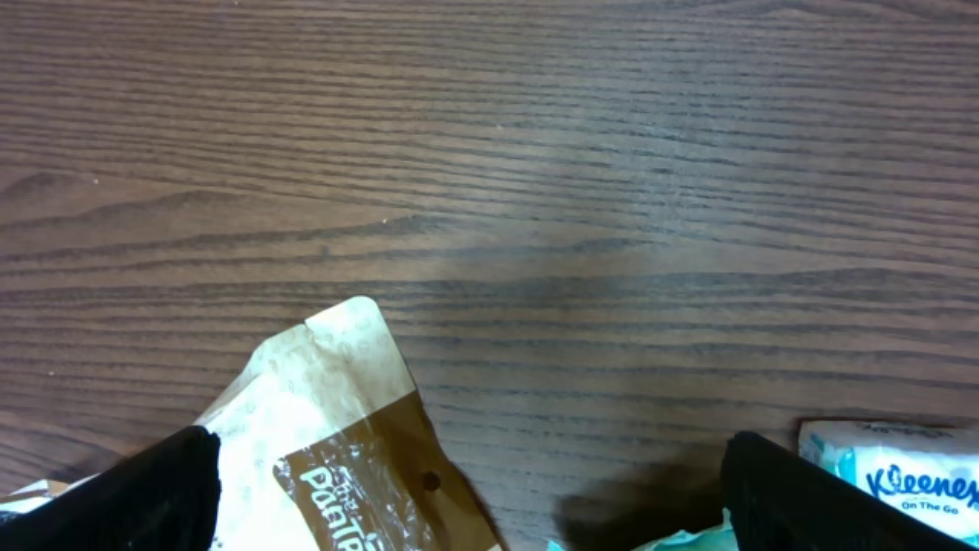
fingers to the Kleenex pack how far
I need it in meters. 0.134
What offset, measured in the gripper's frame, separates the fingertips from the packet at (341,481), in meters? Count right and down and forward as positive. -0.054, 0.076, 0.063
